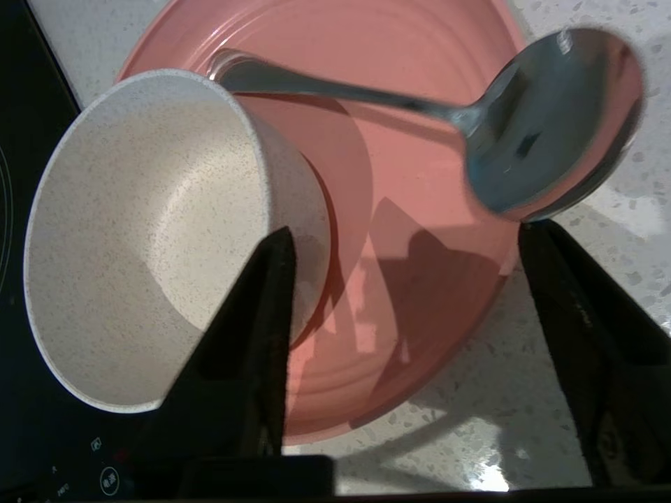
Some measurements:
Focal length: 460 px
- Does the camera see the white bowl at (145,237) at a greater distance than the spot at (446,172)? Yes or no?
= yes
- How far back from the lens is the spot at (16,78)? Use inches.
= 13.7
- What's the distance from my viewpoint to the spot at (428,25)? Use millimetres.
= 194
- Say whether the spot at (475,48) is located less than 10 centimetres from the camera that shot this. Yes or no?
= no
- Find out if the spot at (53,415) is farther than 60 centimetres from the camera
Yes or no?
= no
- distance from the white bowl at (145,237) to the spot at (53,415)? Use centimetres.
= 12.1
